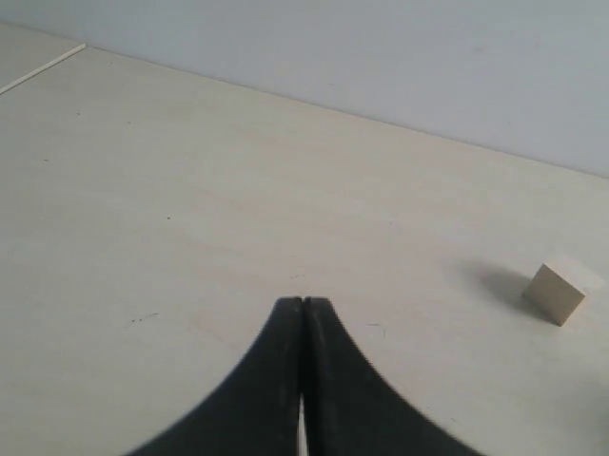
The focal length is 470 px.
Prompt: Is the surface at (500, 302) farther from the camera than the surface at (271, 361), or is it the other way around?
Response: The surface at (500, 302).

Prompt: Depth estimate for the surface at (585, 356), please. (in cm)
Response: Around 37.7 centimeters.

Prompt: What's the camera's distance to the surface at (73, 181), in cm?
Response: Around 43.2 centimeters.

Prompt: Which one is less deep in the scene, the surface at (138, 366) or the surface at (540, 356)?
Response: The surface at (138, 366).

Prompt: depth of the surface at (363, 348)
(in cm)
Response: Around 34.1 centimeters.

